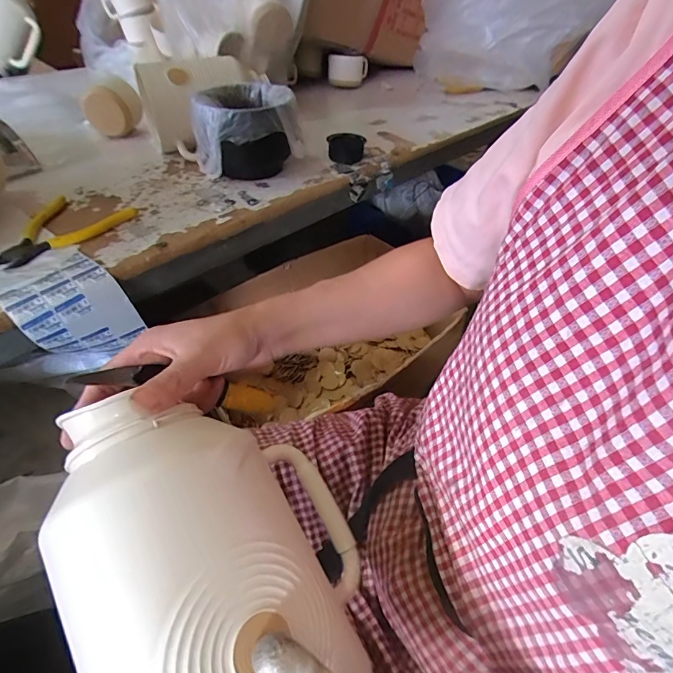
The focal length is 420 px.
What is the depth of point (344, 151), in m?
0.735
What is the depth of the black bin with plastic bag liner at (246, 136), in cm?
67.7
